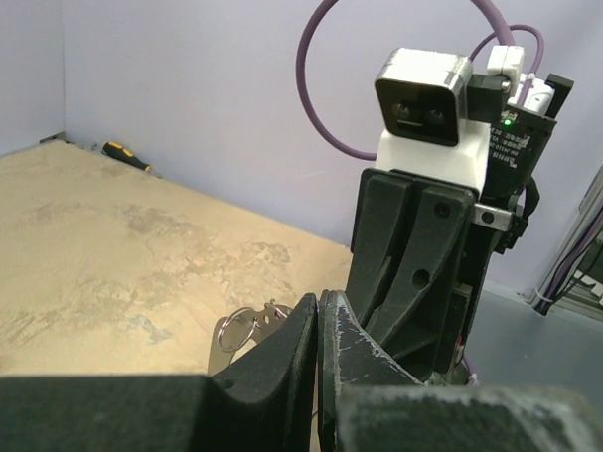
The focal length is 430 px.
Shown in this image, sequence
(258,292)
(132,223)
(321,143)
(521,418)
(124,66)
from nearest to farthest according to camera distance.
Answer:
(521,418) → (258,292) → (132,223) → (321,143) → (124,66)

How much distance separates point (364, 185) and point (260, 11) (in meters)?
0.627

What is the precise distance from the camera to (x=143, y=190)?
819 millimetres

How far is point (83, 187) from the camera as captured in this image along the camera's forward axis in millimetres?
782

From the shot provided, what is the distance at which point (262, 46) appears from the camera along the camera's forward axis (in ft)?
2.484

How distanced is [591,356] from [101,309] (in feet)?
2.492

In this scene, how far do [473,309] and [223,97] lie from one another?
2.330 feet

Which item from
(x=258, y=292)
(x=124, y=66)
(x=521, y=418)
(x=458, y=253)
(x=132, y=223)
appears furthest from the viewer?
(x=124, y=66)

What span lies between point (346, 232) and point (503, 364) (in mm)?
382

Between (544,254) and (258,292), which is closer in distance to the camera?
(258,292)

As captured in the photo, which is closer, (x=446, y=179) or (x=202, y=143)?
(x=446, y=179)

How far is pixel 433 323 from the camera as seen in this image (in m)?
0.211

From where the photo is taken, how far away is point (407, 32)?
66.9 cm

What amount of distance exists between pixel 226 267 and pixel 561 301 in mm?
650

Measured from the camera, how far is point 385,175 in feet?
0.700

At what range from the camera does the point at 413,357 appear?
218 mm

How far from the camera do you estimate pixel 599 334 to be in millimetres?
739

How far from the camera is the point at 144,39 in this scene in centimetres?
82.5

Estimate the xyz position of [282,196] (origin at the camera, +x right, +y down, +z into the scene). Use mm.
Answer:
(-35, -60, 872)

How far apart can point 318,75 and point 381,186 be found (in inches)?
23.27

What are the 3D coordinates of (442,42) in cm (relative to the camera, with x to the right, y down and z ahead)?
(22.6, -29.4, 65.9)

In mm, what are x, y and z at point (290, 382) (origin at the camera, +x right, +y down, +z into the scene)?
(-2, 28, 77)

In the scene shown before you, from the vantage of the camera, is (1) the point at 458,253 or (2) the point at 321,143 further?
(2) the point at 321,143
